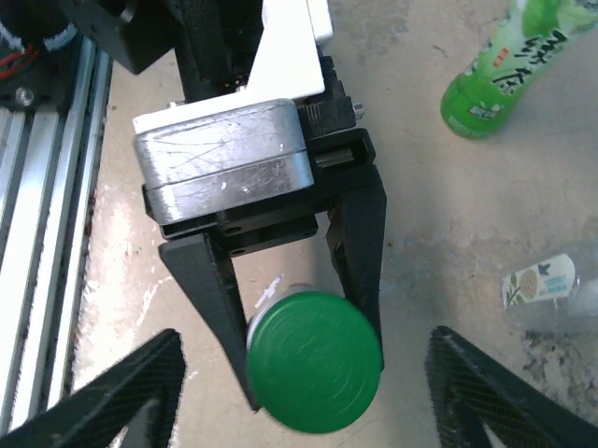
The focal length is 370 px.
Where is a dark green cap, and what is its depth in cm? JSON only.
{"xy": [314, 357], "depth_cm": 10.7}
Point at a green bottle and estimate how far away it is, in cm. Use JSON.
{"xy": [536, 28], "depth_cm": 26.9}
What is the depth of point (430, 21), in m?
0.450
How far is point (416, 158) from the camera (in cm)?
37.7
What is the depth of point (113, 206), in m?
0.325
